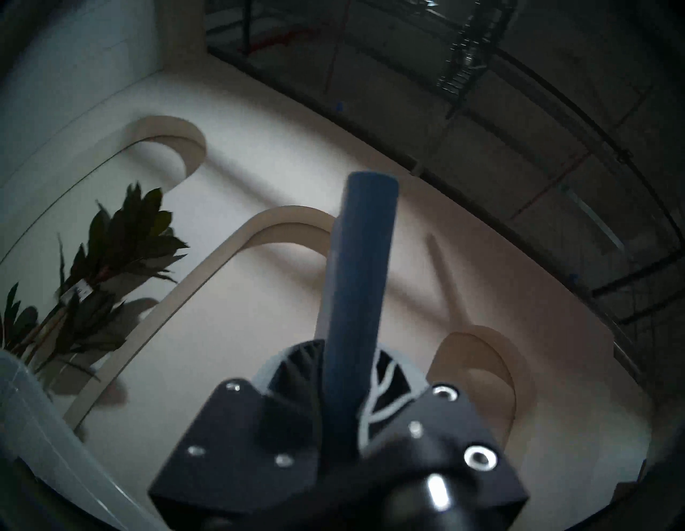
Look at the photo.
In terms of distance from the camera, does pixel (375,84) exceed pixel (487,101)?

yes

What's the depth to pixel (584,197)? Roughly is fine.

271 centimetres

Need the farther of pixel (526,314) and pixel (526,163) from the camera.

pixel (526,163)

